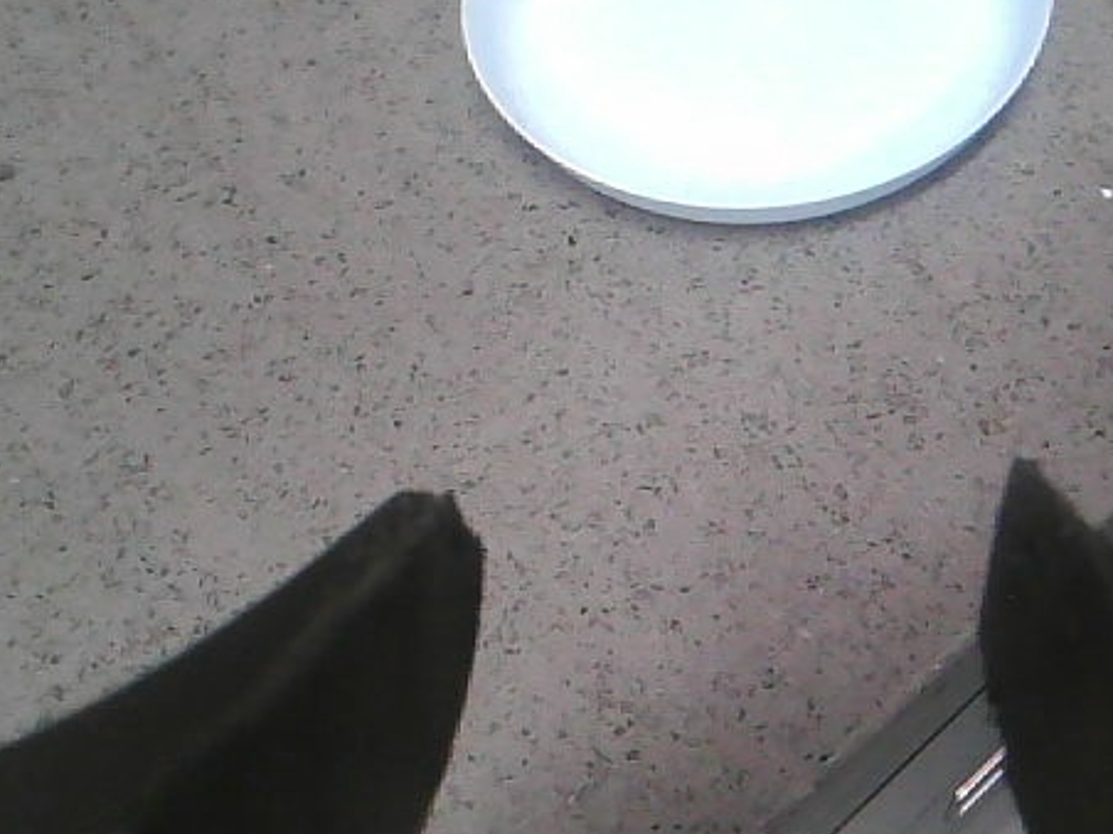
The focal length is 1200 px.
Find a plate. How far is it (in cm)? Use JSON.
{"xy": [747, 8], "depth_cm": 39.3}
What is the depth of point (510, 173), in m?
0.367
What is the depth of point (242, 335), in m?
0.342
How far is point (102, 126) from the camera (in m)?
0.390
